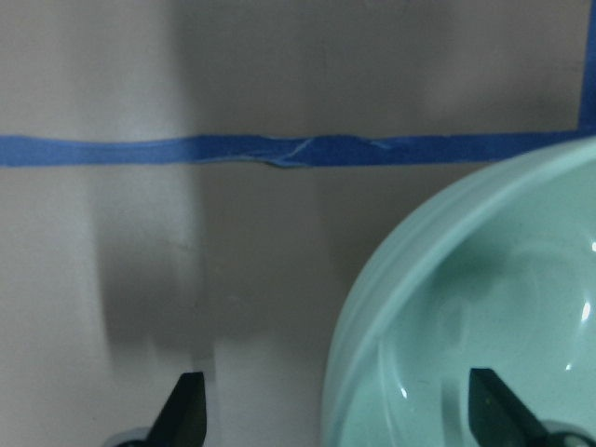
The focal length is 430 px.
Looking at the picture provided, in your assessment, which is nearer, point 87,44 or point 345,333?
point 87,44

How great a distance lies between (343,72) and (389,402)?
115mm

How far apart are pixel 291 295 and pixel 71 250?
0.074 metres

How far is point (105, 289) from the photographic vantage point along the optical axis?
14.5cm

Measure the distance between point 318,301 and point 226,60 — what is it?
0.285ft

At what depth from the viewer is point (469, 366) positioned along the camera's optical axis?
159 mm

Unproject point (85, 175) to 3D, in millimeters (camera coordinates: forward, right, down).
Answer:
(135, -67, -16)

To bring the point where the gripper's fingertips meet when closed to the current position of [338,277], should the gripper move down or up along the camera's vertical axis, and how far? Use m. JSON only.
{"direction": "up", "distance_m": 0.039}

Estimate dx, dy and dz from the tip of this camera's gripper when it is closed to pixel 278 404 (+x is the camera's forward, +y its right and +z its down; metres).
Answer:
(0.003, -0.021, 0.011)

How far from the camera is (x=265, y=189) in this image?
0.144 m

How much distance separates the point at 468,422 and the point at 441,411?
1.3 centimetres

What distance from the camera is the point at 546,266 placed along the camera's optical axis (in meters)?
0.154

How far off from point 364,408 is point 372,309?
1.37 inches

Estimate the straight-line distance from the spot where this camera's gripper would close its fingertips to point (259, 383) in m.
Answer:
0.028

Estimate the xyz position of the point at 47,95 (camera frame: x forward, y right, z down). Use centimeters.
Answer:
(12.8, -7.5, -3.9)

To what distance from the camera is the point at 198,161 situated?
139mm

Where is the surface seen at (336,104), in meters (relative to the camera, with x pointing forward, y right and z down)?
(0.141, 0.012, -0.039)

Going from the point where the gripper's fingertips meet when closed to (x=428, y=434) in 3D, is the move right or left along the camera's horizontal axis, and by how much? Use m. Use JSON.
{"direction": "right", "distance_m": 0.035}

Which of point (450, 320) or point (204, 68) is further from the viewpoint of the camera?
point (450, 320)

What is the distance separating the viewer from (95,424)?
6.15 inches

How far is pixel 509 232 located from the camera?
14.9cm

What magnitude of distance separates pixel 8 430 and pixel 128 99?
4.88 inches

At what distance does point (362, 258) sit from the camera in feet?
0.509

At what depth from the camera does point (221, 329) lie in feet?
0.504
